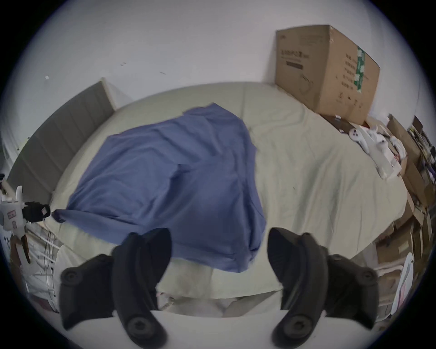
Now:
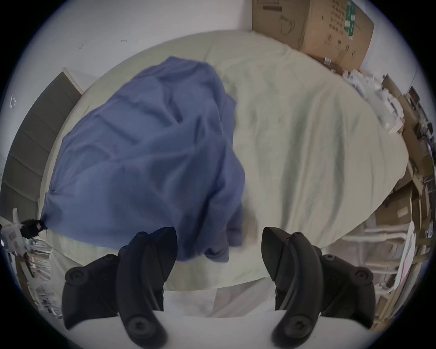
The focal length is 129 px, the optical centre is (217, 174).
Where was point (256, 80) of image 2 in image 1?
[279, 151]
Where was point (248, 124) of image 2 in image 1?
[272, 190]
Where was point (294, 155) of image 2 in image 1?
[300, 214]
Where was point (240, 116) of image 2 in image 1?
[267, 184]
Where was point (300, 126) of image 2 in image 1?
[306, 192]
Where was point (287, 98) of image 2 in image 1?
[301, 168]
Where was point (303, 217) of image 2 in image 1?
hidden
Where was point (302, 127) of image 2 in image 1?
[308, 193]
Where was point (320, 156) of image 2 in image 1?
[318, 214]
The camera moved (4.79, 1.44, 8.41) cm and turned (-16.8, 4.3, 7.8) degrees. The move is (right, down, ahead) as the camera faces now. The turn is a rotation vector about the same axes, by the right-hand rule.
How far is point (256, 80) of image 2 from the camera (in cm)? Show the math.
In image 1: (279, 151)
Lens distortion: too large to triangulate
Estimated depth ≈ 20.0 cm
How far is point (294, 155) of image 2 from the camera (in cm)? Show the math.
In image 1: (300, 214)
Lens distortion: too large to triangulate
Estimated depth ≈ 14.2 cm
